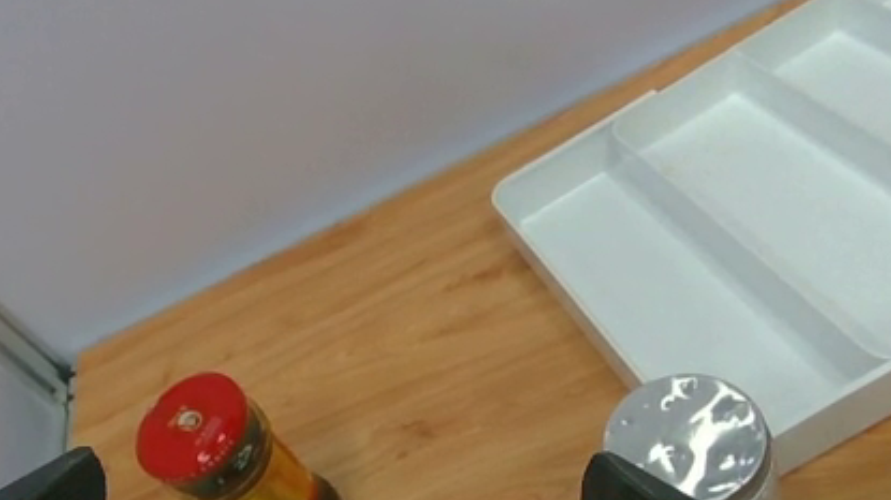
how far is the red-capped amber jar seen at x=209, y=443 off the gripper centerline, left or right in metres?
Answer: left 0.071 m
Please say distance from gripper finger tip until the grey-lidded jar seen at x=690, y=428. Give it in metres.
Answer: 0.194 m
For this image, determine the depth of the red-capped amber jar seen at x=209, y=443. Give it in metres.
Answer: 0.427 m
